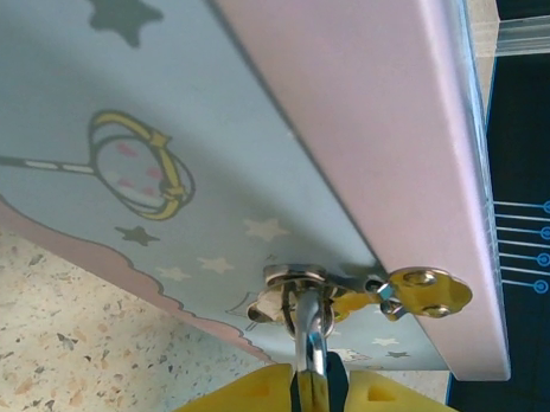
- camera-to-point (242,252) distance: 3 inches
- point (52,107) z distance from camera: 2 inches
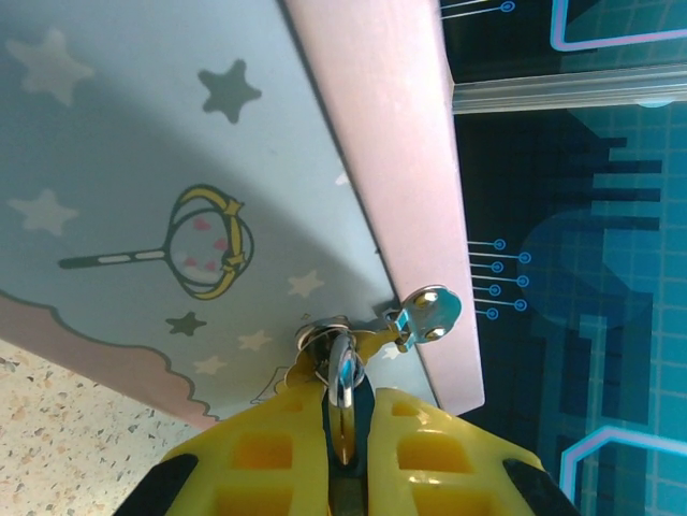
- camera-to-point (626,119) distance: 25 inches
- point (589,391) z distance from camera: 22 inches
